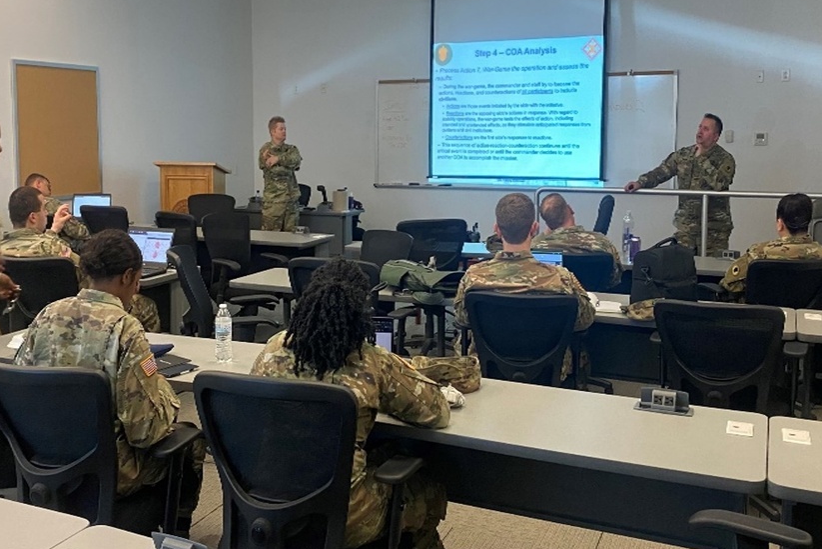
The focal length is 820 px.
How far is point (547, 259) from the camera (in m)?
4.566
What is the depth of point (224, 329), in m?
3.123
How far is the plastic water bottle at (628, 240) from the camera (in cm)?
589.8
